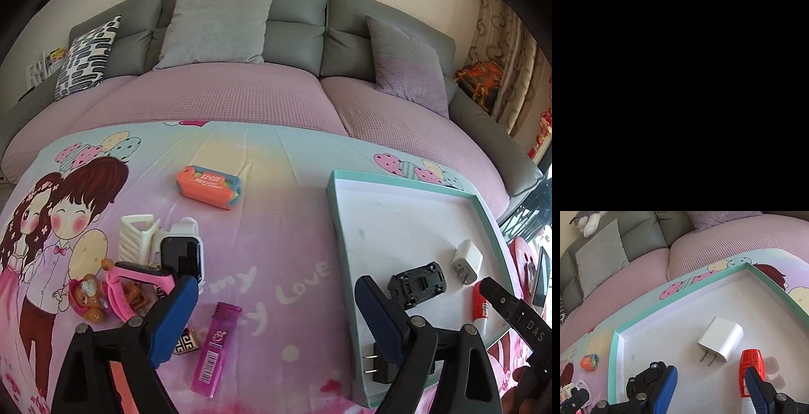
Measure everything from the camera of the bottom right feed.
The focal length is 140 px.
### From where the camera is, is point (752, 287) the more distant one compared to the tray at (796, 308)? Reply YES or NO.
YES.

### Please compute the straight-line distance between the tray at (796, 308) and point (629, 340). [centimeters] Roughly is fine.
29 centimeters.

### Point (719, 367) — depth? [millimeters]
159 millimeters.

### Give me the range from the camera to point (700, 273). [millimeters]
334 millimeters.

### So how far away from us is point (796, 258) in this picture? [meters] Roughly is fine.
0.24 meters.

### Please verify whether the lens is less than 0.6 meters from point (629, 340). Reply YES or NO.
YES.

